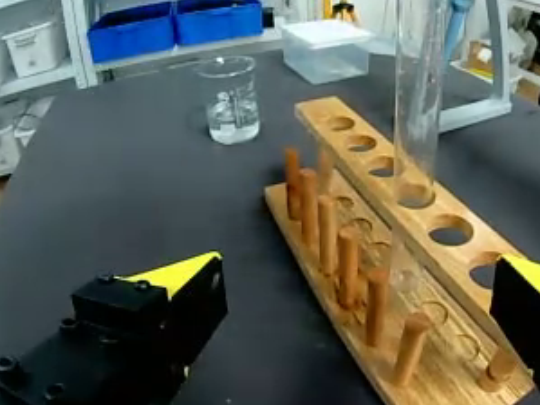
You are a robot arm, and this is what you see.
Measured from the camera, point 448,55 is 12 inches away.
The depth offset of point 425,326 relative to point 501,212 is -5 inches.
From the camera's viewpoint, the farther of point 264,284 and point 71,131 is point 71,131.
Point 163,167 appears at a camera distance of 16 inches.
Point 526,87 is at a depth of 85 inches.
